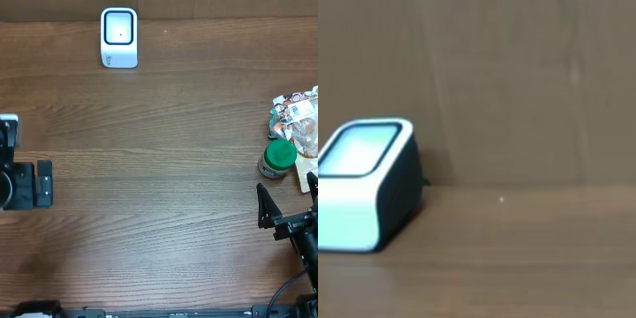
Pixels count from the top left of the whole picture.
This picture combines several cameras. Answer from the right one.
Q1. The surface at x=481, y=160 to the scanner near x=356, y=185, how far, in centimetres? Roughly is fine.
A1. About 16cm

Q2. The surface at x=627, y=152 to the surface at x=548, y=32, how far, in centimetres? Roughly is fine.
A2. About 14cm

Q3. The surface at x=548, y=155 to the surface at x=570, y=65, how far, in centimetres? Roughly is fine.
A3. About 10cm

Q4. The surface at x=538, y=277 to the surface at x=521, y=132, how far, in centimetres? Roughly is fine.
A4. About 21cm

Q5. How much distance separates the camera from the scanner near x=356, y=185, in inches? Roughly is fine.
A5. About 23in

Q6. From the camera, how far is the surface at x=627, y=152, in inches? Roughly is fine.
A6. About 25in

